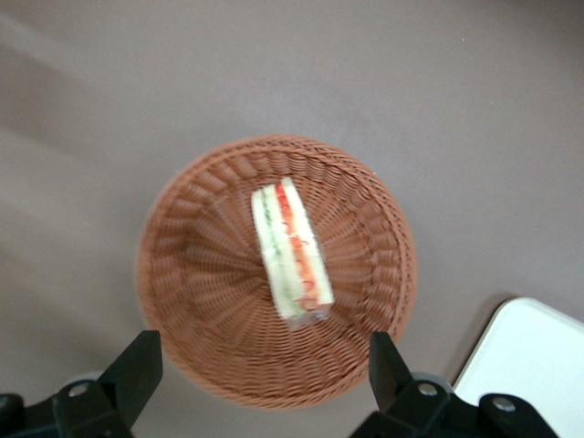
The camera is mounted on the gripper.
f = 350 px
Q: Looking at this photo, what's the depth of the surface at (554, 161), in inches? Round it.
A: 16
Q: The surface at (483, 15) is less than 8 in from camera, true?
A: no
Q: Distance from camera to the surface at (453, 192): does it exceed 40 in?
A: no
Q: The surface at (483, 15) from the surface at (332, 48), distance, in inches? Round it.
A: 7
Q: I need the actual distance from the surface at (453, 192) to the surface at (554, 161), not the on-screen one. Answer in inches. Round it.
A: 5
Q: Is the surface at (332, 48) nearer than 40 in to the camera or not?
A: yes
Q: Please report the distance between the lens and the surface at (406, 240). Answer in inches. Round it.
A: 14
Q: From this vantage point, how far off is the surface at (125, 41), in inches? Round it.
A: 16
